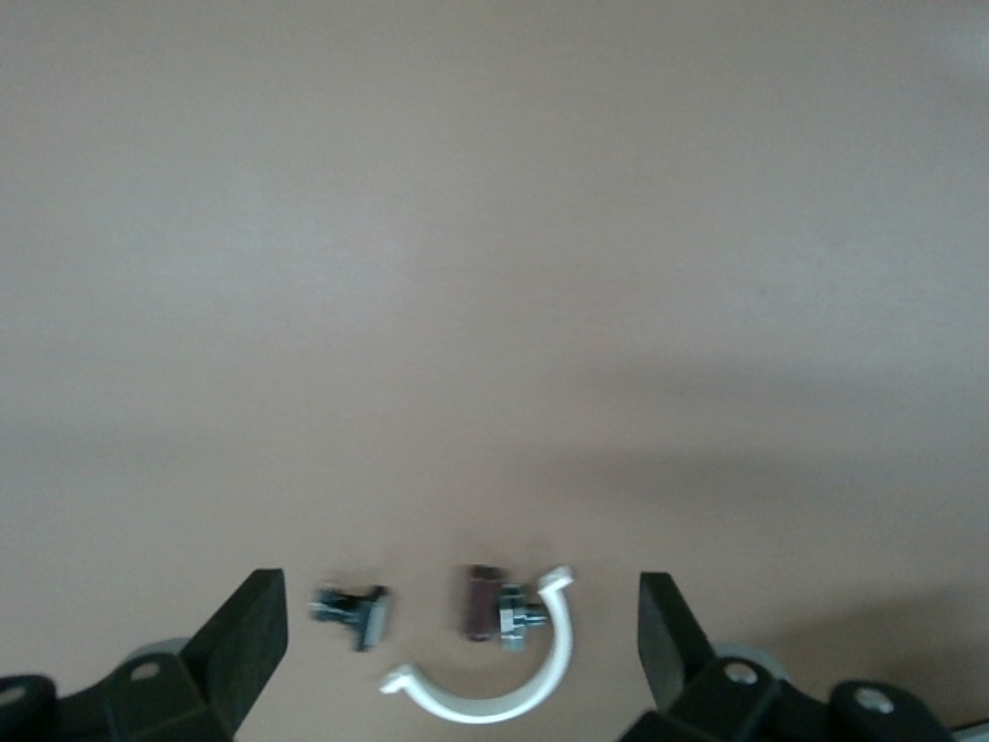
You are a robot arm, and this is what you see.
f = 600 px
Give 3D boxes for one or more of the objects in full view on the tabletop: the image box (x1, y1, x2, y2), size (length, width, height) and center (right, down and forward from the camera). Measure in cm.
1. metal bolt: [309, 586, 391, 652], [6.9, 4.8, 3.0], [-13.2, 22.4, 54.2] cm
2. metal bolt: [499, 584, 550, 652], [6.1, 4.2, 2.0], [2.6, 22.5, 54.7] cm
3. white curved plastic handle: [380, 566, 573, 725], [20.3, 10.1, 2.3], [0.6, 26.7, 55.0] cm

